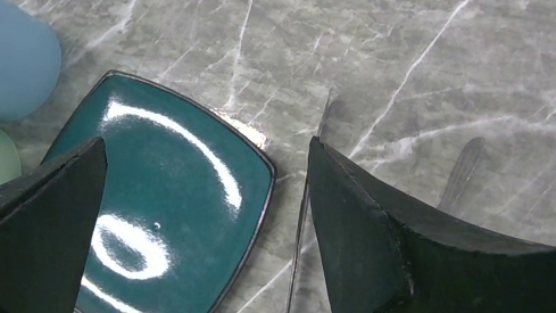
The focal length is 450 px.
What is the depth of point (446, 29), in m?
0.353
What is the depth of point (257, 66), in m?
0.380
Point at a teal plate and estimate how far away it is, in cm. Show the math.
Pixel: (187, 182)
Opposite edges: (78, 310), (209, 112)
Span in the image = √((209 - 78)² + (310 - 112)²) = 237 px
Physical span ≈ 18.6 cm
Distance = focal length · physical span / span in the image = 450 · 18.6 / 237 = 35.3 cm
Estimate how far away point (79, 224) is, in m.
0.123
